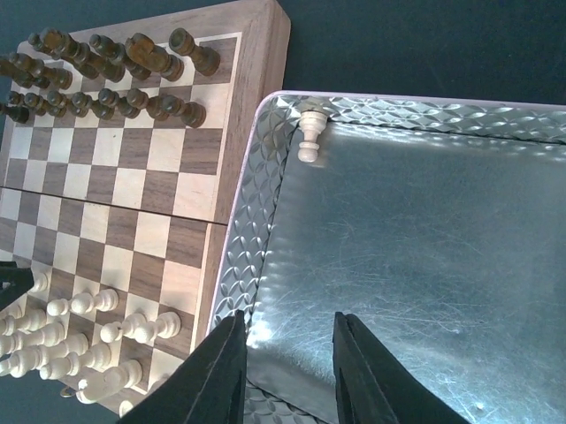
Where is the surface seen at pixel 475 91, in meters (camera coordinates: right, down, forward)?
(0.100, -0.062, 0.176)

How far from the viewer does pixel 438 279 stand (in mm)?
174

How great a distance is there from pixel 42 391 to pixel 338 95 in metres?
0.360

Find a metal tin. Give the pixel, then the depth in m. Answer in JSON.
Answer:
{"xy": [416, 266], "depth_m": 0.179}

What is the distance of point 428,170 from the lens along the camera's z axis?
18.0 cm

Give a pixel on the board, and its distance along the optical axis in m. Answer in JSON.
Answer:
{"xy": [160, 177], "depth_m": 0.235}

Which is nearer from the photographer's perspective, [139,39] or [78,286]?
[139,39]

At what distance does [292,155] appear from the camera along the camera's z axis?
0.706 ft

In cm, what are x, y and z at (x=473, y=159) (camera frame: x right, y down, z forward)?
(9.7, -2.7, 17.1)

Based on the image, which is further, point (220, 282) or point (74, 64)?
point (74, 64)

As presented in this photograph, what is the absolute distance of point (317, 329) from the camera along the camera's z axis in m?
0.199

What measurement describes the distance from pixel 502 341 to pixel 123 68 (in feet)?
0.970

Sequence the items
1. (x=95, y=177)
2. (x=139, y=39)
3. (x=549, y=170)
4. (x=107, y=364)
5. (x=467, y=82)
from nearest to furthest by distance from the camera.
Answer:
(x=549, y=170)
(x=467, y=82)
(x=139, y=39)
(x=107, y=364)
(x=95, y=177)

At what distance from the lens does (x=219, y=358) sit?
67mm

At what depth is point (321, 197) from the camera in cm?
20.5

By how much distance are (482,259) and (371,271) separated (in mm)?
54

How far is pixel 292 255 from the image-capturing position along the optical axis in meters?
0.210

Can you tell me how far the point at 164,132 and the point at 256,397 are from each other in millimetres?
180

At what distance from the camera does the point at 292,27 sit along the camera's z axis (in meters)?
0.227
